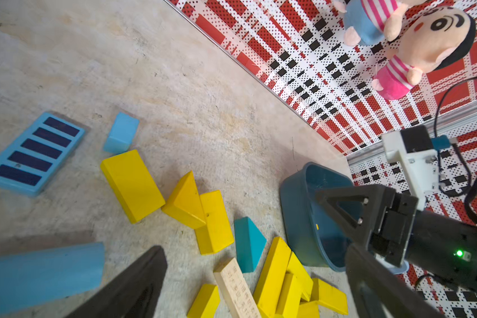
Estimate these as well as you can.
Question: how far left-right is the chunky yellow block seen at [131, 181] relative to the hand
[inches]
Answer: Looks like 4.6 in to the left.

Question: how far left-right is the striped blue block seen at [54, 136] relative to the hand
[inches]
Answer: Looks like 6.4 in to the left.

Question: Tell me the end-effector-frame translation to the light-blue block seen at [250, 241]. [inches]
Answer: You'd move 0.2 in to the left, 4.3 in down and 3.7 in forward.

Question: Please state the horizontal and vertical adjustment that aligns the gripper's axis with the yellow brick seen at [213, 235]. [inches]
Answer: In the gripper frame, pointing the fingers straight at the yellow brick seen at [213, 235] calls for a shift of 1.7 in to the left and 3.2 in down.

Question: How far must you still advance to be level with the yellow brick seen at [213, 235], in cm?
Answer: I'd say 7.7 cm.

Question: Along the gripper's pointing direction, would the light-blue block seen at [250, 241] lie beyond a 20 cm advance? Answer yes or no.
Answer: no

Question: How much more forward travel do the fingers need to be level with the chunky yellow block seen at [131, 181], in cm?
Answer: The chunky yellow block seen at [131, 181]: 8.4 cm.

